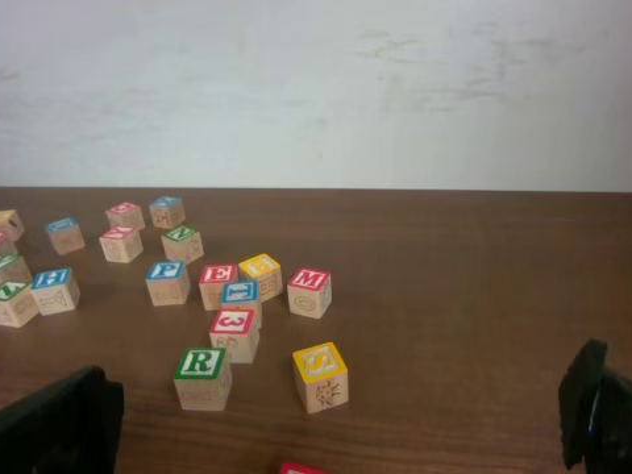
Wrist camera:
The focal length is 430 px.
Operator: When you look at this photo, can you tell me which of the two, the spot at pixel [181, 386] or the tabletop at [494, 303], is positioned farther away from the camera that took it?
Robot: The tabletop at [494, 303].
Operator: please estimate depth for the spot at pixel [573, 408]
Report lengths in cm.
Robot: About 8.7 centimetres.
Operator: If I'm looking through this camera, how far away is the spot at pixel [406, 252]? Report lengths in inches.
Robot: About 18.6 inches.
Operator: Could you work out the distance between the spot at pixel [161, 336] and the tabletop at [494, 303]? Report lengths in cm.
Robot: About 29.8 centimetres.
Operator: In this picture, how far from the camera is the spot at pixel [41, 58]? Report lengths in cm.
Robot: About 60.0 centimetres.
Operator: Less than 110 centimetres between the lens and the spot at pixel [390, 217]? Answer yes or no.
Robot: Yes.
